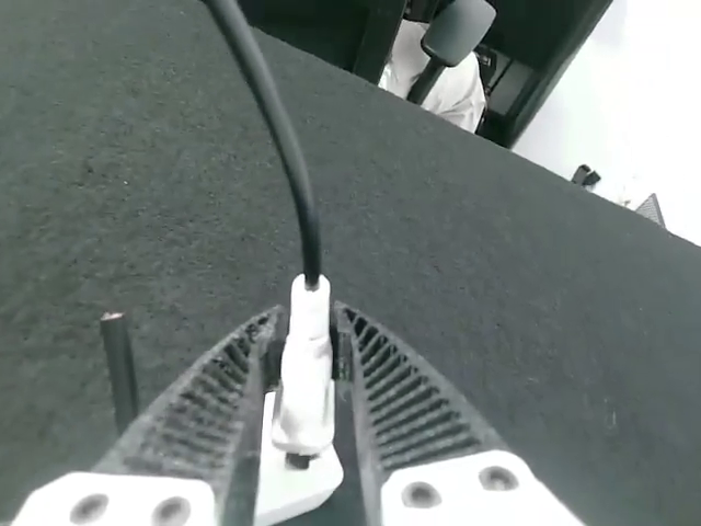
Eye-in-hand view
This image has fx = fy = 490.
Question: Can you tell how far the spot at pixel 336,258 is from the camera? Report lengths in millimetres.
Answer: 224 mm

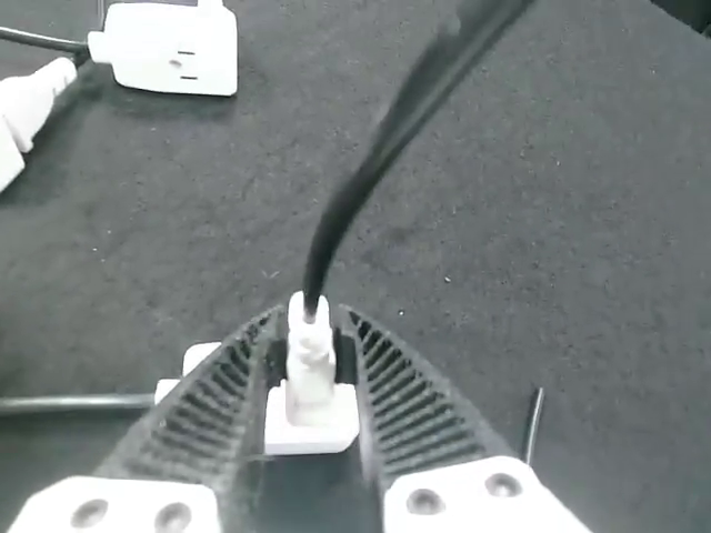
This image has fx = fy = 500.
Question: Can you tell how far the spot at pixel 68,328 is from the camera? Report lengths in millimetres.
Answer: 174 mm

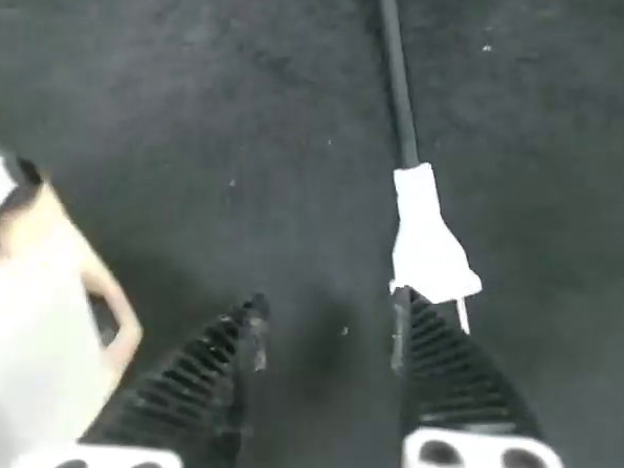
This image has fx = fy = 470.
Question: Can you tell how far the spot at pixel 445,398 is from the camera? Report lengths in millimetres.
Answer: 87 mm

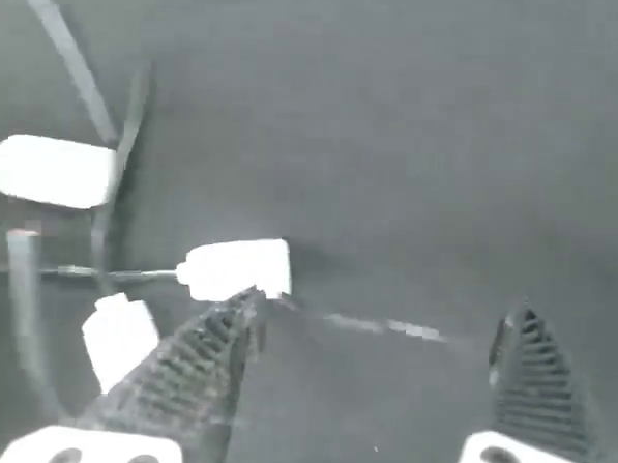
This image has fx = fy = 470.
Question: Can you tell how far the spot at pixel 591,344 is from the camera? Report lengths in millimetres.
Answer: 283 mm

